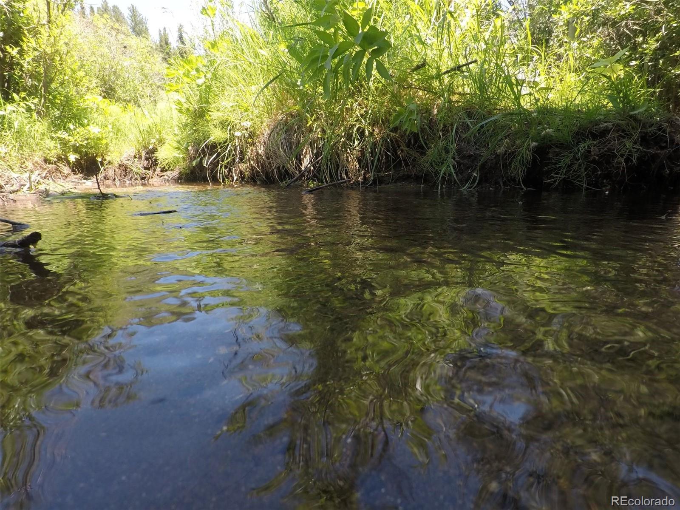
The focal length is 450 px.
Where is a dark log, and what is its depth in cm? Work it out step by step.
Location: (326, 185)
Endpoints: (302, 192), (350, 179)
Span in pixels = √((350 - 302)² + (192 - 179)²) = 50 px
True span ≈ 33.7 cm
Distance = focal length · true span / span in pixels = 450 · 33.7 / 50 = 303.3 cm
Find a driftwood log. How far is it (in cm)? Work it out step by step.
Location: (156, 213)
Endpoints: (133, 215), (176, 210)
Span in pixels = √((176 - 133)² + (215 - 210)²) = 43 px
True span ≈ 21.8 cm
Distance = focal length · true span / span in pixels = 450 · 21.8 / 43 = 228.1 cm
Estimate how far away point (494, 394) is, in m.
0.910
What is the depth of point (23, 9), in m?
4.330
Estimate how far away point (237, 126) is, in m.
3.914
